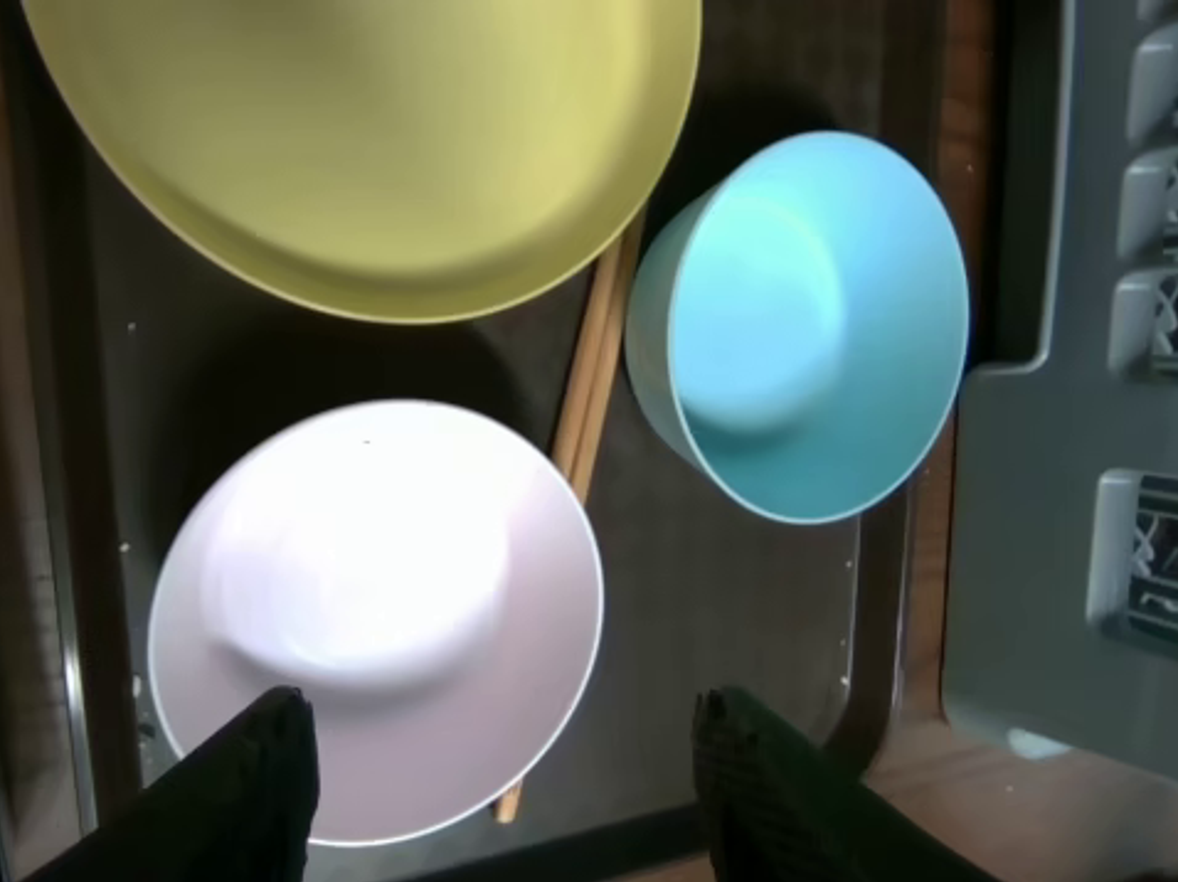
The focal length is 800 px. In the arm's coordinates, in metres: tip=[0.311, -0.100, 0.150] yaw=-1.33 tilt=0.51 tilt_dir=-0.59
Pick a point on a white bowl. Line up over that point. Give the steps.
White bowl: pixel (380, 580)
Spot straight below the gripper: (297, 500)
Offset right in the image ≈ 0.025 m
Offset up in the image ≈ -0.027 m
Image right, in the arm's axes = (cos(yaw), sin(yaw)) = (cos(-1.33), sin(-1.33)) = (0.238, -0.971)
Image up, in the arm's axes = (-sin(yaw), cos(yaw)) = (0.971, 0.238)
Move = offset right × image right + offset up × image up = 0.025 × (0.238, -0.971) + (-0.027) × (0.971, 0.238) = (-0.020, -0.031) m
Target = tip + move = (0.311, -0.100) + (-0.020, -0.031) = (0.291, -0.131) m
Distance to move = √((-0.020)² + (-0.031)²) = 0.037 m
Lined up already (within 0.02 m)? 0.037 ≥ 0.02, so no
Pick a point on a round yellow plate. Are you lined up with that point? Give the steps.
Round yellow plate: pixel (398, 151)
Spot straight below the gripper: (297, 500)
Offset right in the image ≈ 0.030 m
Offset up in the image ≈ 0.103 m
Image right, in the arm's axes = (cos(yaw), sin(yaw)) = (cos(-1.33), sin(-1.33)) = (0.238, -0.971)
Image up, in the arm's axes = (-sin(yaw), cos(yaw)) = (0.971, 0.238)
Move = offset right × image right + offset up × image up = 0.030 × (0.238, -0.971) + 0.103 × (0.971, 0.238) = (0.107, -0.005) m
Target = tip + move = (0.311, -0.100) + (0.107, -0.005) = (0.418, -0.105) m
Distance to move = √(0.107² + (-0.005)²) = 0.107 m
Lined up (within 0.02 m)? 0.107 ≥ 0.02, so no
